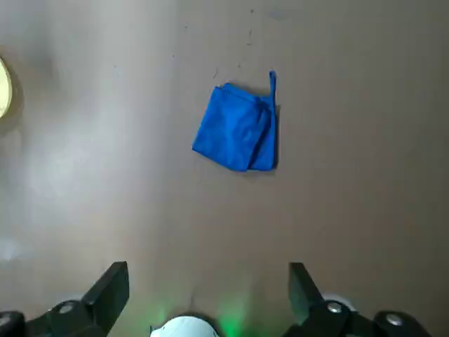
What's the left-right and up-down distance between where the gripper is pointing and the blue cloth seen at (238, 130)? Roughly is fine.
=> Adjust 1 inch to the right and 3 inches up.
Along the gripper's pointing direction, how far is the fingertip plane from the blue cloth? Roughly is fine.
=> Roughly 15 inches.
